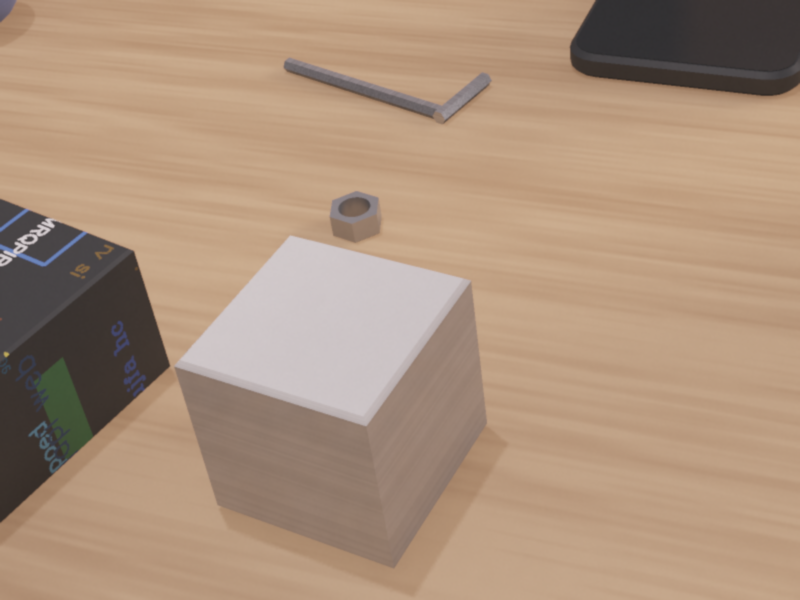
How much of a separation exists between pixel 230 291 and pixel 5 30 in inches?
7.26

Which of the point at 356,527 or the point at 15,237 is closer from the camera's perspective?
the point at 356,527

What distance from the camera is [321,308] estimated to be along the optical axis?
0.914 feet

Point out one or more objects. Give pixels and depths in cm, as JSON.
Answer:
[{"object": "hex key", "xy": [389, 94], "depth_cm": 41.4}, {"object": "block", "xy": [338, 396], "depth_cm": 25.8}]

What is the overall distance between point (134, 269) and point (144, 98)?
0.137 metres

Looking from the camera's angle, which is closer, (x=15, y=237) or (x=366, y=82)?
(x=15, y=237)

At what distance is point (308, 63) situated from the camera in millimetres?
433

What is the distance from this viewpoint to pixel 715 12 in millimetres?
419

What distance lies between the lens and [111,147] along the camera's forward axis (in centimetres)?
41.7

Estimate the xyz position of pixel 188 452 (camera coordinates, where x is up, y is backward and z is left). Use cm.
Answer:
(-3.5, -31.5, 4.9)

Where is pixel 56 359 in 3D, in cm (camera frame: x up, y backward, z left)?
(-1.3, -30.3, 7.6)

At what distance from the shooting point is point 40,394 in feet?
0.991

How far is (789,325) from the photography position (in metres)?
0.323

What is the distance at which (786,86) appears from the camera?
15.46 inches

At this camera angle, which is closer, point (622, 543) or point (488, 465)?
point (622, 543)

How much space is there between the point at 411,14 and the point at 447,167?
0.299 ft

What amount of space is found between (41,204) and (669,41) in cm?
19.3

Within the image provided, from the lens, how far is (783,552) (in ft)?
0.897
